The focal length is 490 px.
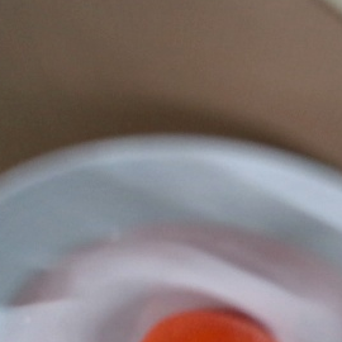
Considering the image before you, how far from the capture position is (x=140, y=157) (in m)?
0.17

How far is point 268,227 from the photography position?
176mm

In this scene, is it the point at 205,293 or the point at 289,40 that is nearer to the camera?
the point at 289,40

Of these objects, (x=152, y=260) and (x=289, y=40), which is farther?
(x=152, y=260)

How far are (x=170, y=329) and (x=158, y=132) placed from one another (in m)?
0.07

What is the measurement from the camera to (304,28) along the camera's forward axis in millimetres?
152

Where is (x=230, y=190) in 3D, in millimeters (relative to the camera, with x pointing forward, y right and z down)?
(166, 20, 7)

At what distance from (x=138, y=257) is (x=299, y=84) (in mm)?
91

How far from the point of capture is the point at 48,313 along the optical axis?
0.20 metres

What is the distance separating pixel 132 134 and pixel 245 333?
83mm

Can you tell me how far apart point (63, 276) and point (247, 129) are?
98 mm

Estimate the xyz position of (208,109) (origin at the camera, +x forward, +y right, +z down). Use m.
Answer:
(0.170, 0.013, -0.021)

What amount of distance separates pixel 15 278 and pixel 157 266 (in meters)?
0.06

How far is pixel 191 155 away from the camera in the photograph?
6.62 inches

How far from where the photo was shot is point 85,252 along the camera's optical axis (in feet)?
0.66

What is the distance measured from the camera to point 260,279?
0.615ft

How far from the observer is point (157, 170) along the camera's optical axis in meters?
0.17

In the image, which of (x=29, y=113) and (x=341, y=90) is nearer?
(x=341, y=90)

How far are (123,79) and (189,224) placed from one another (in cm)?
5.8

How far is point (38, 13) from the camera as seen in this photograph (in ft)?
0.56

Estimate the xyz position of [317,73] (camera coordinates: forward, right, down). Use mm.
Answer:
(156, 48, -32)
